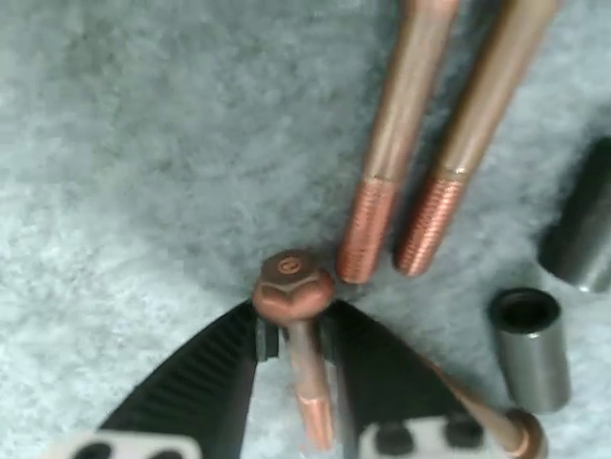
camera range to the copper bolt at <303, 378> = 12 centimetres
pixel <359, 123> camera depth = 10 centimetres
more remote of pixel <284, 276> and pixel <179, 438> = pixel <284, 276>
